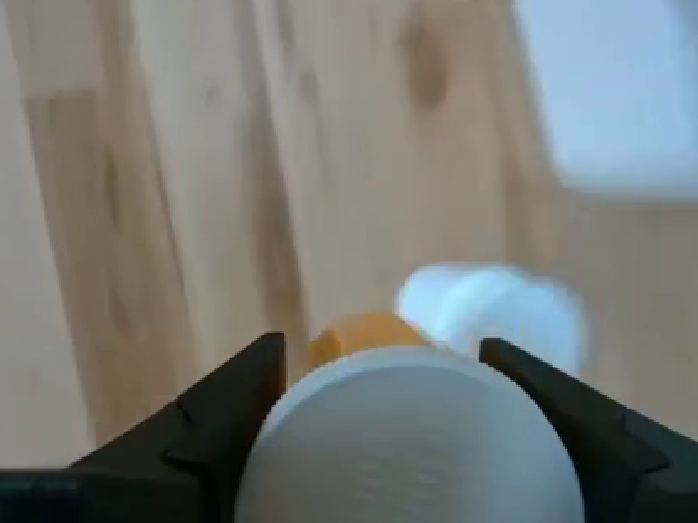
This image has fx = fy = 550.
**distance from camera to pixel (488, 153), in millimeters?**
Roughly 227 mm.

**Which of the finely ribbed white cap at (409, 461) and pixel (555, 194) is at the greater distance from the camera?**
Pixel (555, 194).

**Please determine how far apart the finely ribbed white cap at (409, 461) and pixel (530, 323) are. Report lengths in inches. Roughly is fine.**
Roughly 4 in.

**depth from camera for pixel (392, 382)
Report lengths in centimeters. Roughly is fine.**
Roughly 7 cm.

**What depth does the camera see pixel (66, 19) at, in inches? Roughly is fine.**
Roughly 8 in.

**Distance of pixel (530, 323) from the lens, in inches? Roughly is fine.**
Roughly 6 in.

